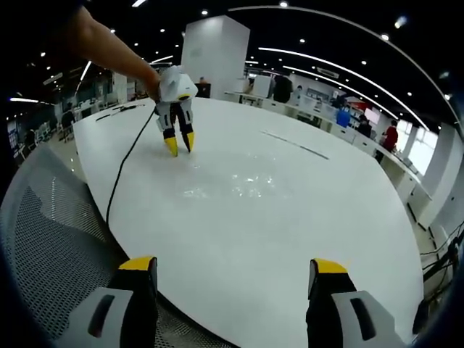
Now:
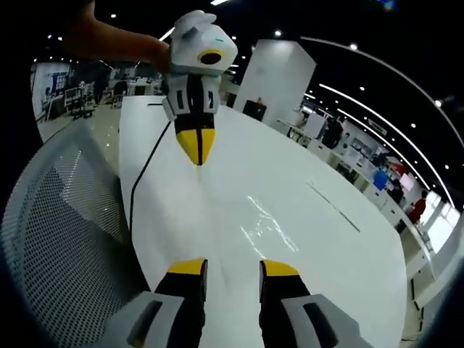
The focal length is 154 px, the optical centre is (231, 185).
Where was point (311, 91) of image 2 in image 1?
[252, 57]
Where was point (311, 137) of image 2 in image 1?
[262, 98]
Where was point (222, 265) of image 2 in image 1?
[189, 217]
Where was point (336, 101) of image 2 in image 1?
[280, 59]
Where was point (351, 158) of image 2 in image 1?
[307, 106]
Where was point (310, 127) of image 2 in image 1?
[258, 89]
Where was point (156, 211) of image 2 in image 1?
[123, 194]
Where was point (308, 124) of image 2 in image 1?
[255, 87]
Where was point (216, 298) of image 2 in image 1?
[191, 248]
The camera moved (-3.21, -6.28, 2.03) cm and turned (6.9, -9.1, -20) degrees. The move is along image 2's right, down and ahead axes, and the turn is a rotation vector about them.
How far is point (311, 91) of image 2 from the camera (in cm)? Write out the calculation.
In image 1: (252, 57)
Lens distortion: too large to triangulate
Depth by eye ≈ 401.4 cm
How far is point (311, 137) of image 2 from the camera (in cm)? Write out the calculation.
In image 1: (262, 98)
Lens distortion: too large to triangulate
Depth by eye ≈ 205.9 cm
